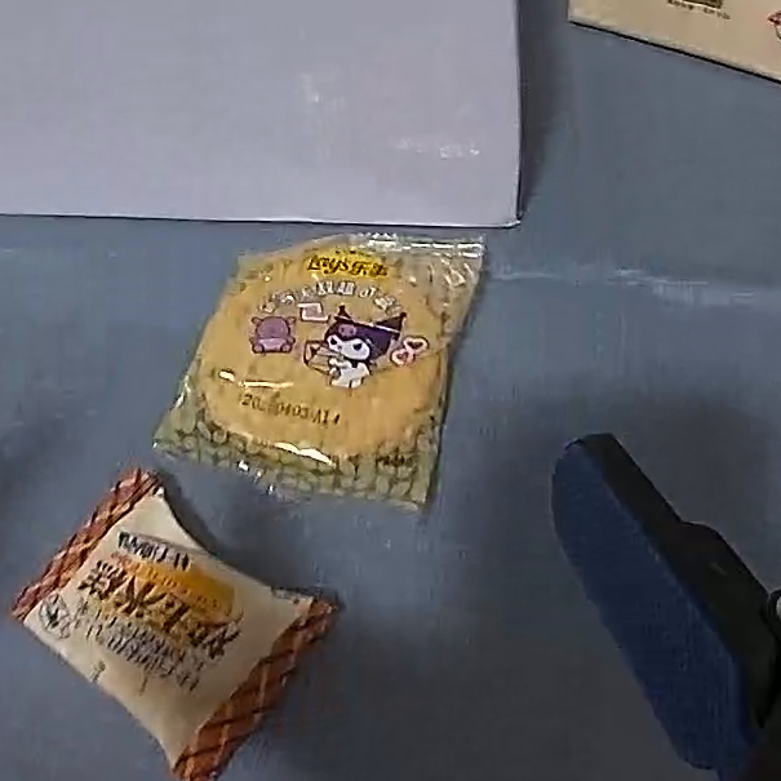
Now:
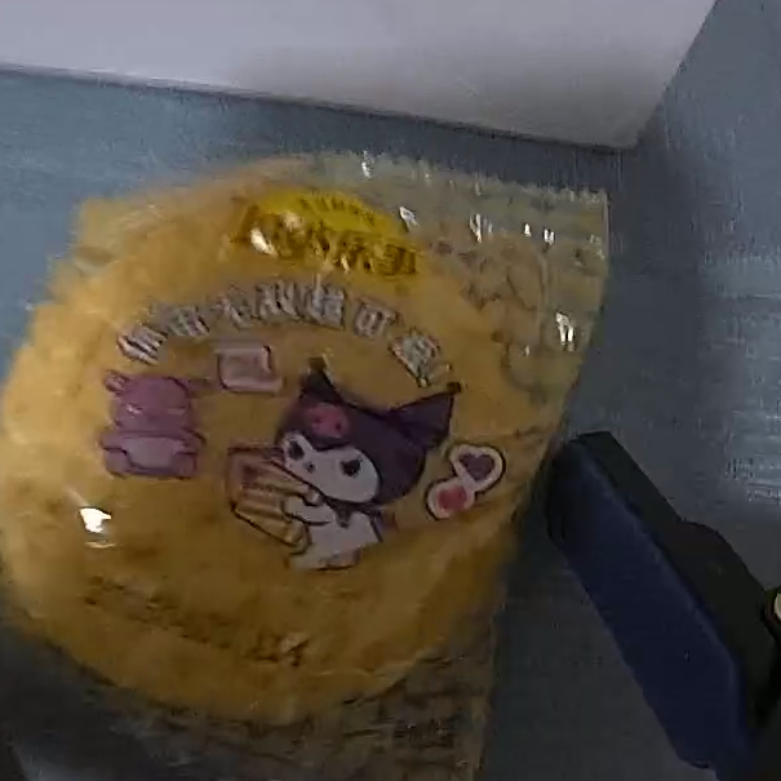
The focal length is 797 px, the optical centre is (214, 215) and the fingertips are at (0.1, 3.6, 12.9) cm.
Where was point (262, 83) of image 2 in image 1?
[313, 215]
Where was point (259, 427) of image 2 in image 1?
[318, 333]
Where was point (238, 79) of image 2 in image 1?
[305, 211]
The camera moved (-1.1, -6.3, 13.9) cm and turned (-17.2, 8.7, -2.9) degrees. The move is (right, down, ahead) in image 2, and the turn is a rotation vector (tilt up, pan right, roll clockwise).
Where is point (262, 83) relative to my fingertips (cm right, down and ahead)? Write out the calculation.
In image 1: (313, 215)
Lens distortion: small
Corrected for the turn = (313, 215) rotated by (17.2, -8.7, 2.9) degrees = (198, -29)
Disparity in y = -29 - 83 = -112 px
Pixels from centre = -29 - 215 = -244 px
Depth = (focal length * move down - pixels from centre * move ahead) / disparity = (797 * (-6.3) - (-244) * 13.9) / (-112) = (-5021.1 - (-3391.6)) / (-112) = -1629.5 / (-112) = 14.5 cm
Right of the camera = (x - centre x) * depth / focal length = (262 - 214) * 14.5 / 797 = 0.9 cm
Down from the camera = (y - centre y) * depth / focal length = (83 - 215) * 14.5 / 797 = -2.4 cm
Offset = (right, down, depth) - fingertips = (0.9, -2.4, 14.5) - (0.1, 3.6, 12.9) = (0.8, -6.0, 1.6) cm
Between the fingers? no
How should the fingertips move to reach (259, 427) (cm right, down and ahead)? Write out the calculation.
In image 1: (318, 333)
Lens distortion: small
Corrected for the turn = (318, 333) rotated by (17.2, -8.7, 2.9) degrees = (196, 94)
Disparity in y = 94 - 427 = -333 px
Pixels from centre = 94 - 215 = -121 px
Depth = (focal length * move down - pixels from centre * move ahead) / disparity = (797 * (-6.3) - (-121) * 13.9) / (-333) = (-5021.1 - (-1681.9)) / (-333) = -3339.2 / (-333) = 10.0 cm
Right of the camera = (x - centre x) * depth / focal length = (259 - 214) * 10.0 / 797 = 0.6 cm
Down from the camera = (y - centre y) * depth / focal length = (427 - 215) * 10.0 / 797 = 2.7 cm
Offset = (right, down, depth) - fingertips = (0.6, 2.7, 10.0) - (0.1, 3.6, 12.9) = (0.5, -0.9, -2.9) cm
Between the fingers? maybe
